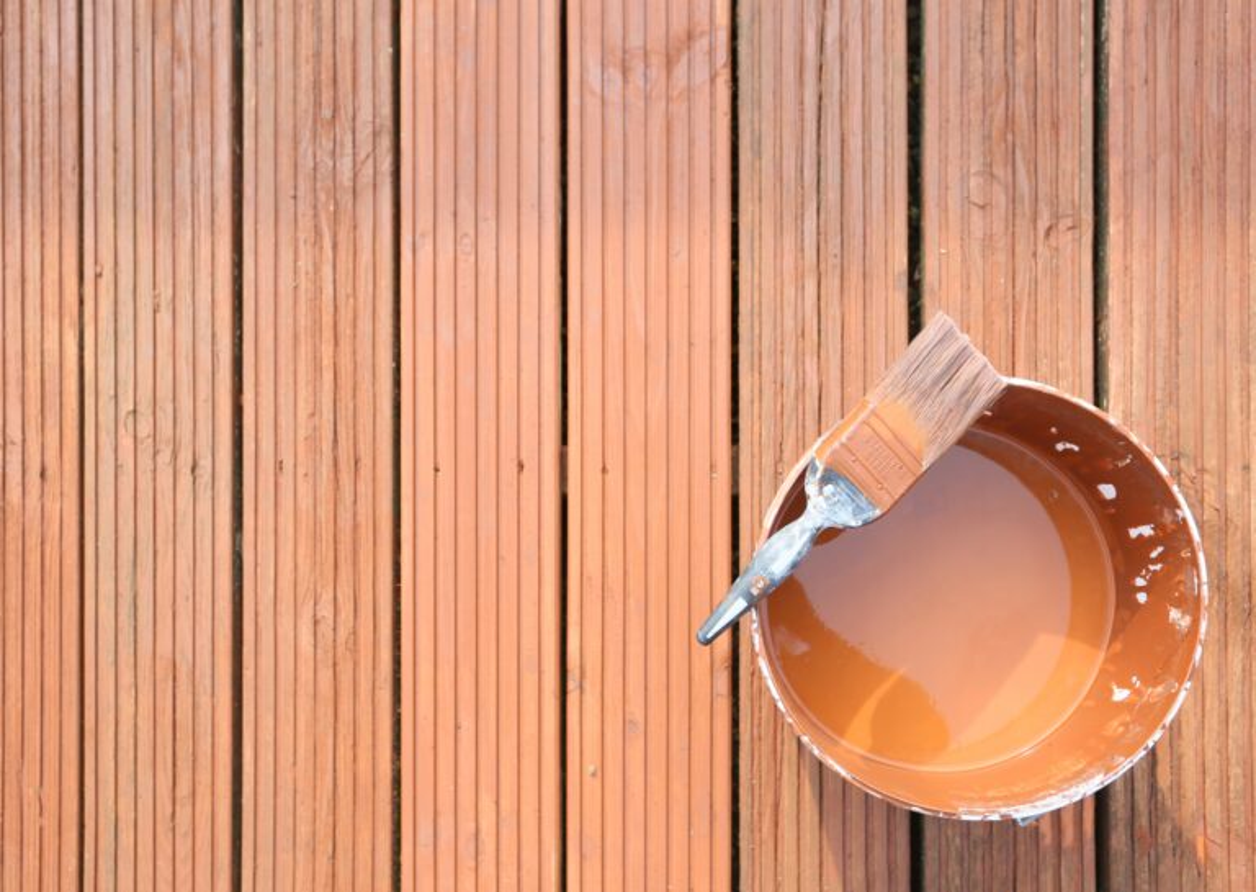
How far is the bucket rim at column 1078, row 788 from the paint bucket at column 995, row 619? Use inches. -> approx. 4.1 inches
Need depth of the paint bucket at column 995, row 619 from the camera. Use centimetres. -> approx. 59.5 centimetres
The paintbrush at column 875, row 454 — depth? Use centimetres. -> approx. 50.9 centimetres
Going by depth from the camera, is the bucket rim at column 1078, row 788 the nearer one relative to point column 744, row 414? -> yes
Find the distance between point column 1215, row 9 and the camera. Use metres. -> approx. 0.630 metres
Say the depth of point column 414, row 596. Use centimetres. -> approx. 64.2 centimetres
